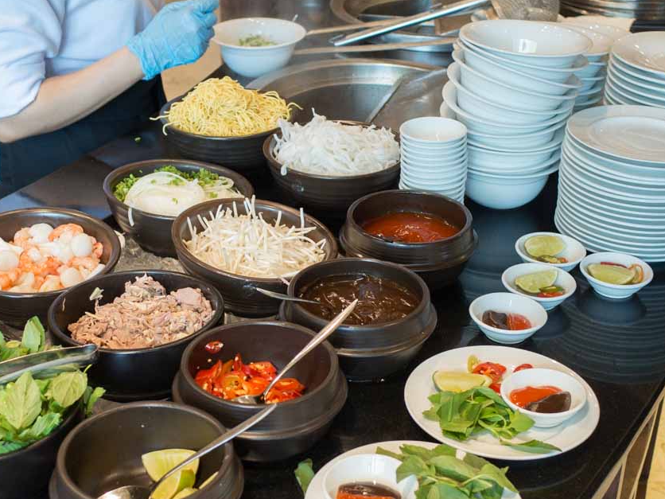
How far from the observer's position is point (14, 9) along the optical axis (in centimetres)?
205

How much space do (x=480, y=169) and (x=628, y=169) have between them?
0.28 m

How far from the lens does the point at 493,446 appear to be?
4.34 feet

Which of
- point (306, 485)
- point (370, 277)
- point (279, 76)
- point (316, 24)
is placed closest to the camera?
point (306, 485)

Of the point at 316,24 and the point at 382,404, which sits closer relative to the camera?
the point at 382,404

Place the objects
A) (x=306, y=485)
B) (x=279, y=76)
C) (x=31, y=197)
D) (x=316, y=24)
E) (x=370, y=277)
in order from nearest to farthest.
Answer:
(x=306, y=485) → (x=370, y=277) → (x=31, y=197) → (x=279, y=76) → (x=316, y=24)

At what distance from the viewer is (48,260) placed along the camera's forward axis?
1.59 metres

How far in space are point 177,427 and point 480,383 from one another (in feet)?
1.44

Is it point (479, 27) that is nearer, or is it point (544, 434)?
point (544, 434)

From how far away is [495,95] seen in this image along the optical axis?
6.03 ft

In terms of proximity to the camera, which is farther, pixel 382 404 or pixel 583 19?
pixel 583 19

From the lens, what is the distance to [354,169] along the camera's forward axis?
1.87 m

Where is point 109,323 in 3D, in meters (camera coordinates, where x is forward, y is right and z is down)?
(1.41, -0.32, 0.11)

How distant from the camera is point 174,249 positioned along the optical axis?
5.70 ft

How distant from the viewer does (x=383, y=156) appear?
1907 millimetres

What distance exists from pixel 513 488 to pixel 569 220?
748 mm

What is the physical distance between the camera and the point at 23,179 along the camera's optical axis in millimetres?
2333

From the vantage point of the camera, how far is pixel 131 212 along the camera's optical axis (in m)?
1.74

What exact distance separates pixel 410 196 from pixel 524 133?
0.27 meters

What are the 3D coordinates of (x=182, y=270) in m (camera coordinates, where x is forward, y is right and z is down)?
(1.70, -0.26, 0.04)

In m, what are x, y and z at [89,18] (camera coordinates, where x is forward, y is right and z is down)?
(2.26, -0.57, -0.54)

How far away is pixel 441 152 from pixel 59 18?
3.20ft

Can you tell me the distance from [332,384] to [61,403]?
34 cm
